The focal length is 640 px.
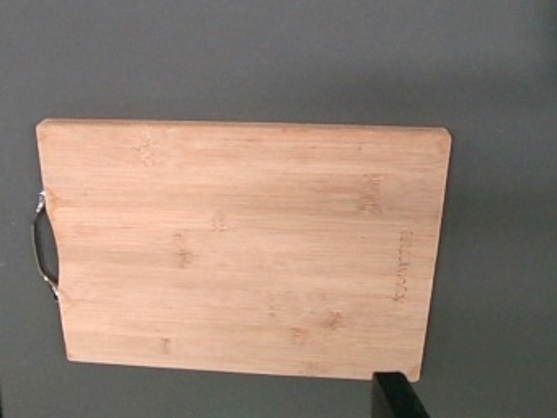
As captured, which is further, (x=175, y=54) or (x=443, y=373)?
(x=443, y=373)

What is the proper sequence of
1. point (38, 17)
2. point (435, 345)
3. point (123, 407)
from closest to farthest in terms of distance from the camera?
point (38, 17)
point (435, 345)
point (123, 407)

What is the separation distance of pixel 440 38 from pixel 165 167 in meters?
0.235

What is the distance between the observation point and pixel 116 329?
0.582m

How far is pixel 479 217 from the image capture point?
536 millimetres

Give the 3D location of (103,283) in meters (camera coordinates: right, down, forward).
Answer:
(-0.157, 0.066, 0.561)

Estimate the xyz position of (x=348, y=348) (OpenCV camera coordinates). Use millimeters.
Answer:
(62, 125, 582)

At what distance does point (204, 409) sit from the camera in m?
0.629

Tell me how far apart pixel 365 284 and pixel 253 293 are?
0.096 m

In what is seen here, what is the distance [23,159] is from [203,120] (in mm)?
161

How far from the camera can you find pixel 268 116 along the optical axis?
1.654 feet

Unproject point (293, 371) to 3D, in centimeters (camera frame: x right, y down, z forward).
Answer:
(1.2, 14.9, 59.4)

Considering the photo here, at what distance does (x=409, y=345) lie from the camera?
578mm

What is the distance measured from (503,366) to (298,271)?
212 millimetres

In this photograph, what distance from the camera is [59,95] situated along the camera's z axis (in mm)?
501

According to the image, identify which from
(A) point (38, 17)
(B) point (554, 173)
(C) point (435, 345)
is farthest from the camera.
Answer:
(C) point (435, 345)

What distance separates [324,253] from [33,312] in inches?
11.07

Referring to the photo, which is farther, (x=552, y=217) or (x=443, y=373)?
(x=443, y=373)

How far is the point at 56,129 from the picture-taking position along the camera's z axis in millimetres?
502

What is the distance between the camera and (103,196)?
526 mm

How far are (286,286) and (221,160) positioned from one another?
5.01 inches

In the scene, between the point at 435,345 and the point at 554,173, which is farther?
the point at 435,345

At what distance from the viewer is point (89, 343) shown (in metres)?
0.590
